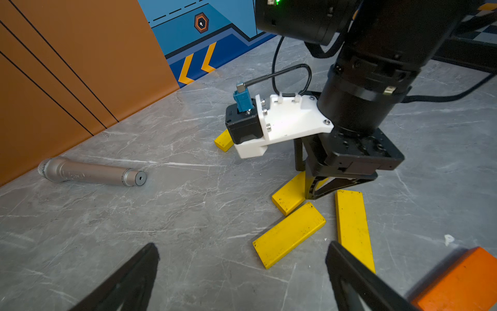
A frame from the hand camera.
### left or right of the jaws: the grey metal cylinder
left

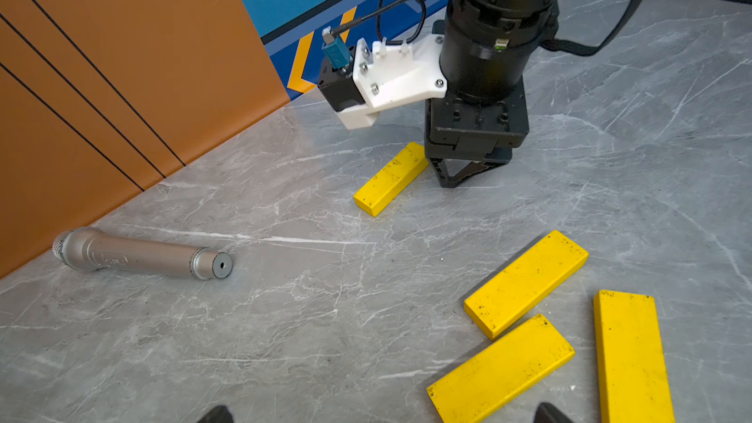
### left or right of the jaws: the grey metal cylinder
left

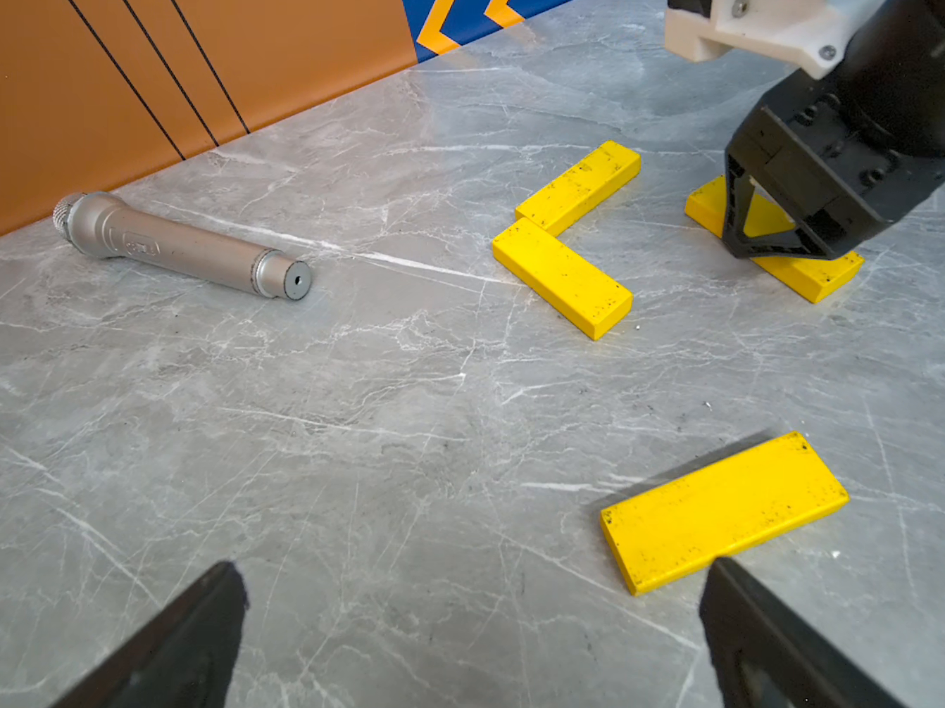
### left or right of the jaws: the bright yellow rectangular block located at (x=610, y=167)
right

